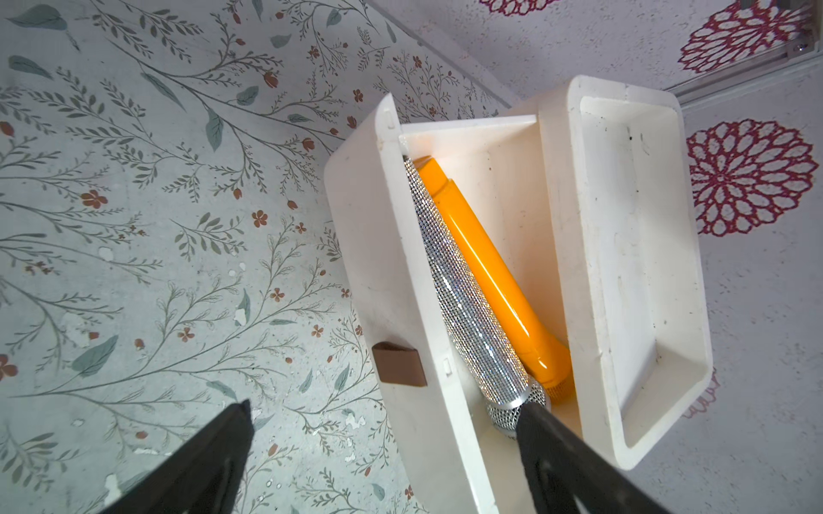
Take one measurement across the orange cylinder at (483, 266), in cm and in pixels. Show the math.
Physical span ≈ 22.0 cm
Endpoints: (415, 165), (569, 392)
Span in the image = √((569 - 415)² + (392 - 165)²) = 274 px
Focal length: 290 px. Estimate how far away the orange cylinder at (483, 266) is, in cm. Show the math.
Depth = focal length × physical span / span in the image = 290 × 22.0 / 274 = 23.3 cm
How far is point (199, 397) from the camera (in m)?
0.265
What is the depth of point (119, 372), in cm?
23.5
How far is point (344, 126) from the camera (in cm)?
37.0
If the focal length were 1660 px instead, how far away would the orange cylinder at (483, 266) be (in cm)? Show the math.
Depth = focal length × physical span / span in the image = 1660 × 22.0 / 274 = 133.3 cm
